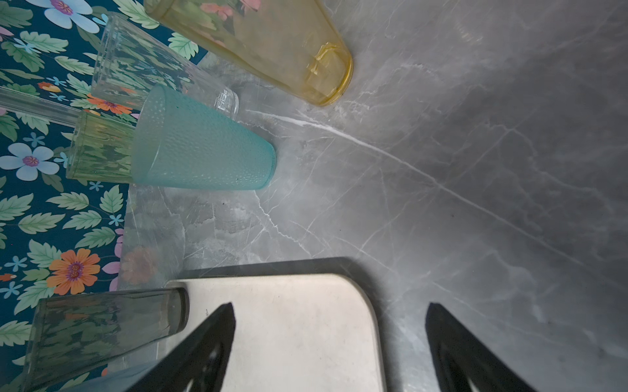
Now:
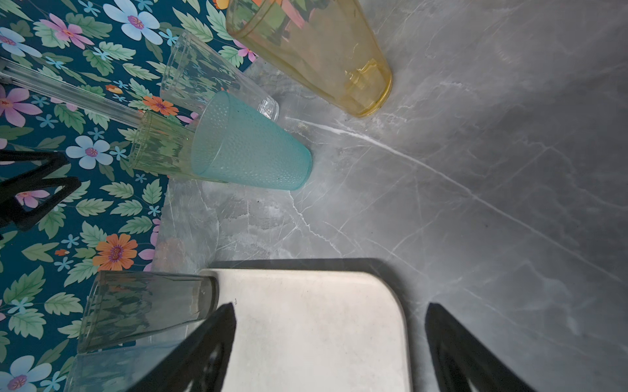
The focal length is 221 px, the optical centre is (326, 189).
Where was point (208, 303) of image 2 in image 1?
[178, 317]
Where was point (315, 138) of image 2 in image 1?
[278, 131]
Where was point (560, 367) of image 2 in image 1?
[527, 356]
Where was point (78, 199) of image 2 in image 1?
[20, 216]
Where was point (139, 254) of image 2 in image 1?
[103, 268]
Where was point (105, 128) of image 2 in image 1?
[45, 133]
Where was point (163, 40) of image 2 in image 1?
[99, 28]
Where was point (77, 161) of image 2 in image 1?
[13, 172]
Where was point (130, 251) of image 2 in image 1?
[92, 266]
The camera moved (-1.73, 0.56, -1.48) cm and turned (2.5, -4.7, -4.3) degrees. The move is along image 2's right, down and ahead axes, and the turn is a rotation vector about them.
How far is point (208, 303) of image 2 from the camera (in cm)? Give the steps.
In image 1: (178, 317)
Lens distortion: small, but non-square pixels can throw off triangulation
Estimated depth ≈ 33.5 cm
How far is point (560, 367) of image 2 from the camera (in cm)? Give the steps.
In image 1: (527, 356)
Lens distortion: small, but non-square pixels can throw off triangulation
Estimated depth ≈ 11.7 cm
